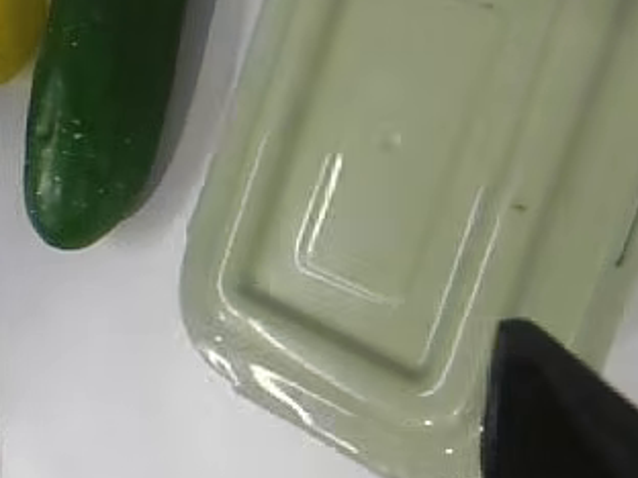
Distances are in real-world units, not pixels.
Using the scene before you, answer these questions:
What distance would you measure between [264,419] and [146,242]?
0.076m

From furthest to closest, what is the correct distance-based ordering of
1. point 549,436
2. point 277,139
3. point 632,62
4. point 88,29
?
point 88,29 → point 277,139 → point 632,62 → point 549,436

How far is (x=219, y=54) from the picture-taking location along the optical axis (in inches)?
13.16

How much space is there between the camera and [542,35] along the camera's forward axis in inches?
8.50

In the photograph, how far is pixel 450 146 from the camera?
22.6 cm

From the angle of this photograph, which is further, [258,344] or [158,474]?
[158,474]

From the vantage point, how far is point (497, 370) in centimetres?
11.5

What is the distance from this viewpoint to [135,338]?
1.148 feet

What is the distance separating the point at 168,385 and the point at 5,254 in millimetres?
93

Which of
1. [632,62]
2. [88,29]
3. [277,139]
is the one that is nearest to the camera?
[632,62]

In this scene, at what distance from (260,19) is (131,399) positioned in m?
0.155

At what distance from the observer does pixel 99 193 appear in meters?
0.324

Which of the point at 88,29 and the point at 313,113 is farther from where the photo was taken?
the point at 88,29

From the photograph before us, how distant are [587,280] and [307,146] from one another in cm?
7.3

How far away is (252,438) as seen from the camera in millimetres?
324

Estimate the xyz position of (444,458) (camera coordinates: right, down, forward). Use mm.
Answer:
(28, 48, 229)

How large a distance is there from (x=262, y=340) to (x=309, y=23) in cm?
7.9

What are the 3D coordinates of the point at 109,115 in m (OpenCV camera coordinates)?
(-0.067, -0.040, 0.316)

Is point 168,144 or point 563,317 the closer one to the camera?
point 563,317

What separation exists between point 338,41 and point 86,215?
0.124m

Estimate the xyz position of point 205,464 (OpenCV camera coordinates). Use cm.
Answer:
(-3.8, 7.4, 33.3)

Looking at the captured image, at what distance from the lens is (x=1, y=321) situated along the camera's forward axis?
1.262 ft

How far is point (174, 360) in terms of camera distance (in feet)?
1.118
